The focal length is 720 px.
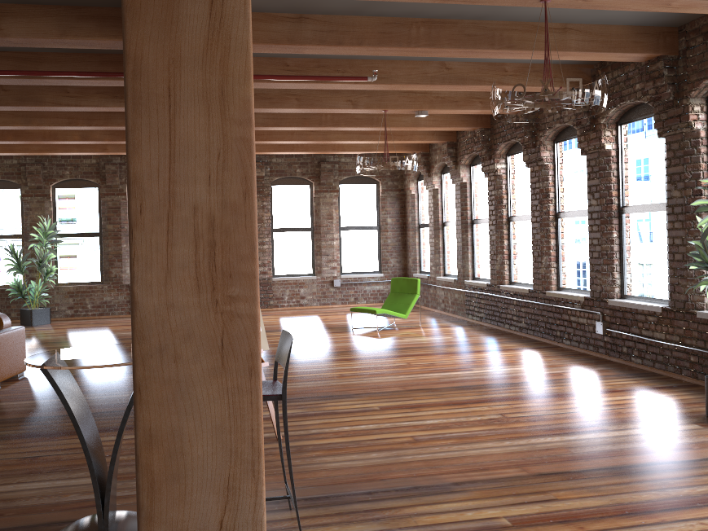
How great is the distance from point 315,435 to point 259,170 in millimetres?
10251

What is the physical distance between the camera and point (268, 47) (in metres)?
6.14

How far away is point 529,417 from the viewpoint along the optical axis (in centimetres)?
581

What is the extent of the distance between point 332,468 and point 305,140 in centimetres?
816

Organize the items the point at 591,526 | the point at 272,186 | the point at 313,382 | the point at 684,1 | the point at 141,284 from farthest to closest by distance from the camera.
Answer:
the point at 272,186 → the point at 313,382 → the point at 684,1 → the point at 591,526 → the point at 141,284

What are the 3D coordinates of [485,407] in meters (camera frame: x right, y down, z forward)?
(1.11, 1.20, 6.17)

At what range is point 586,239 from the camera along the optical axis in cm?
904

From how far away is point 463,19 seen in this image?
6.39 meters

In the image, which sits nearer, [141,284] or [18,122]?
[141,284]

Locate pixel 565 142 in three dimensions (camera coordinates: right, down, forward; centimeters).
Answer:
(277, -162, 946)

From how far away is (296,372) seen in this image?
8005 millimetres

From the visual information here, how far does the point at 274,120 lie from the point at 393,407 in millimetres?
5570

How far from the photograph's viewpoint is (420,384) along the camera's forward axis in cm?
718

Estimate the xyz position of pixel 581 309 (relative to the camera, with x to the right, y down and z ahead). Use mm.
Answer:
(2757, 527, 8846)

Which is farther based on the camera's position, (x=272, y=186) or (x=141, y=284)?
(x=272, y=186)

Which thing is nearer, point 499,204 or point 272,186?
point 499,204

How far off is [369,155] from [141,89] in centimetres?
756

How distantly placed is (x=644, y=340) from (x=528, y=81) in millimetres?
3987

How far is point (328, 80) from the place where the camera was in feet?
22.9

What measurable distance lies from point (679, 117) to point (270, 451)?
16.2 ft

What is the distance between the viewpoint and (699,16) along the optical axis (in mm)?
6570

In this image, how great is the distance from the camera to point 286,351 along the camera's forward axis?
3.66 meters

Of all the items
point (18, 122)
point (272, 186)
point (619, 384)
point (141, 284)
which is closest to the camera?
point (141, 284)
